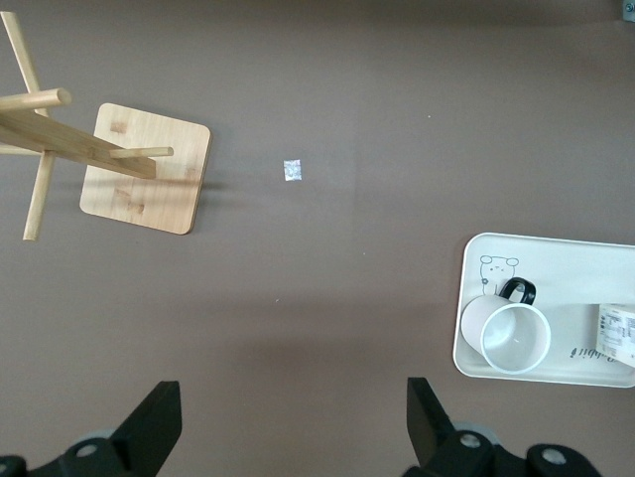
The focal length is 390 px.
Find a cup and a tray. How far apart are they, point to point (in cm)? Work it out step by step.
Cup: at (510, 332), depth ≈ 58.8 cm
Tray: at (576, 275), depth ≈ 58.7 cm
Gap in the image plane ≈ 13.5 cm
Depth gap = 58.8 − 58.7 = 0.1 cm
Straight-line distance = √(gap in the image plane² + depth gap²) = √(13.5² + 0.1²) = 13.5 cm
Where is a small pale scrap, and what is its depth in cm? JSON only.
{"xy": [292, 166], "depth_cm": 56.7}
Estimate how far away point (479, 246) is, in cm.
58.1
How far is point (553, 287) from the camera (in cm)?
58.7
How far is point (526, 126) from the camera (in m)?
0.58
